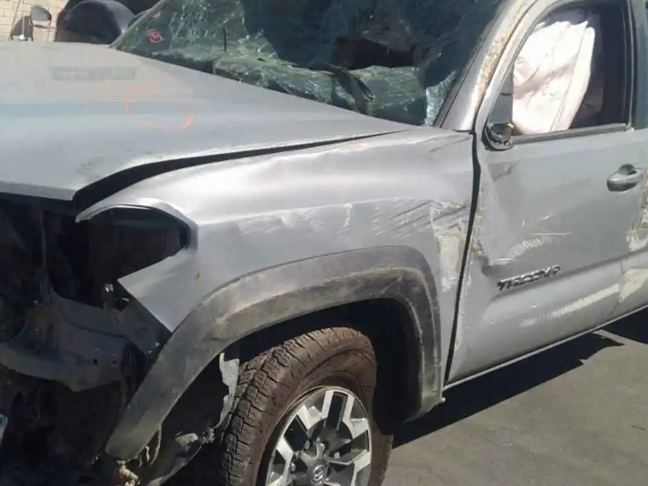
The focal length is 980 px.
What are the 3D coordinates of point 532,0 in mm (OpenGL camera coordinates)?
(785, 916, -3786)

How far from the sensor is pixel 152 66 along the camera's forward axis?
157 inches

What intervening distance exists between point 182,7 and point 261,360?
92.4 inches

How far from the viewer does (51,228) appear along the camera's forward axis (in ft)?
8.43

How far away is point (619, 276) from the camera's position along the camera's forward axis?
446 cm

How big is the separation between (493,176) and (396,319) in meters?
0.66

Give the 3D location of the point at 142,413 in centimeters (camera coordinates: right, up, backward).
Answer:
(-45, -42, -239)

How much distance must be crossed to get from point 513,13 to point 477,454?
1919mm

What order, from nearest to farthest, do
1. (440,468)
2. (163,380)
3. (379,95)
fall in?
(163,380) → (379,95) → (440,468)

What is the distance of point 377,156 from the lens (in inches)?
120

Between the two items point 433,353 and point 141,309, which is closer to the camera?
point 141,309

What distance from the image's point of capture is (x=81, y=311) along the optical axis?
254 centimetres

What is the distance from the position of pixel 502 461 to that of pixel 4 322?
8.16 feet

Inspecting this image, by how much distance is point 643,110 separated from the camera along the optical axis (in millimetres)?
4415

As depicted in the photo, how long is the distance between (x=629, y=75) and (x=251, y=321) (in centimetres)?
253

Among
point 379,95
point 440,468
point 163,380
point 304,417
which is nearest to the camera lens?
point 163,380

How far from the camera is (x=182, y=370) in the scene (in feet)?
7.89

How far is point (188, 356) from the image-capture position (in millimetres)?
2405

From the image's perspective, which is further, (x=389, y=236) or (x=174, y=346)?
(x=389, y=236)

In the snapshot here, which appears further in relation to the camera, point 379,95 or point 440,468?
point 440,468

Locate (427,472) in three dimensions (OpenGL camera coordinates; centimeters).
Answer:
(44, -97, -414)

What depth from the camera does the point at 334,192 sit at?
2.87 meters

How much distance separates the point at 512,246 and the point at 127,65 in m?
1.66
